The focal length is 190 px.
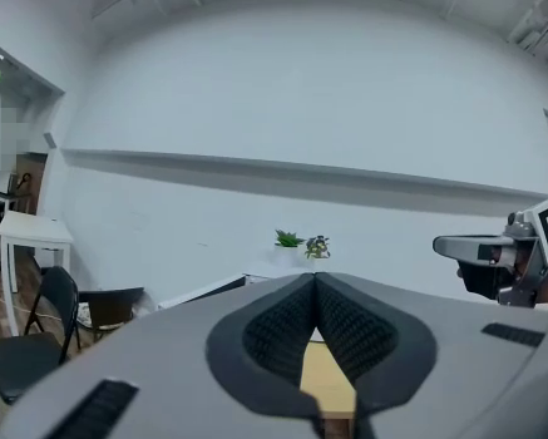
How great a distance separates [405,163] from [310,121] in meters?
0.527

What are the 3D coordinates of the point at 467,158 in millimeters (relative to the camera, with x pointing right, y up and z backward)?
(1007, 282, -641)

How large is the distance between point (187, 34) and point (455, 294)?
108.79 inches

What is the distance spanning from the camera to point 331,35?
2.700 feet

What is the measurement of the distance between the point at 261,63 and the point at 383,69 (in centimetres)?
75.0

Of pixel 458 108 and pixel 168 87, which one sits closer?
pixel 458 108

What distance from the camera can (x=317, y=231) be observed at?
999 millimetres

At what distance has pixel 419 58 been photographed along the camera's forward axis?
0.678 meters

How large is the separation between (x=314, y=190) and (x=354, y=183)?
0.224 metres

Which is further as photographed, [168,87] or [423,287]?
[168,87]

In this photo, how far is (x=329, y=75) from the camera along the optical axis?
2.724 ft

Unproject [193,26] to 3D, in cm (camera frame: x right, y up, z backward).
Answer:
(-80.4, 159.0, -111.4)

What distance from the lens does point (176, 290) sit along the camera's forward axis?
121.5 cm

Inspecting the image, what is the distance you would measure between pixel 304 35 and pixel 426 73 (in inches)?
33.08

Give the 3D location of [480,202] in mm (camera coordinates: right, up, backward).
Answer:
(1243, 41, -739)

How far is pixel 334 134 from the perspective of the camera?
82.1 cm

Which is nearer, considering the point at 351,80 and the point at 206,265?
the point at 351,80

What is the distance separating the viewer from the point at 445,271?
0.821m

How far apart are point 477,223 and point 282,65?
1553mm

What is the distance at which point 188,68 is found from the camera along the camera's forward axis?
107.8cm

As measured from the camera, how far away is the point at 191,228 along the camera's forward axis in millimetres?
1185
